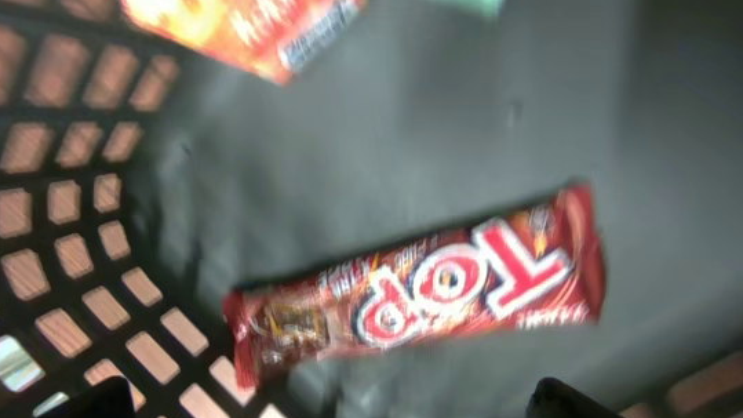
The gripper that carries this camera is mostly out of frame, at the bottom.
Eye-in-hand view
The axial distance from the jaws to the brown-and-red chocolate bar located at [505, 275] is 8.2 cm.
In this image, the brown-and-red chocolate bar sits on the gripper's right.
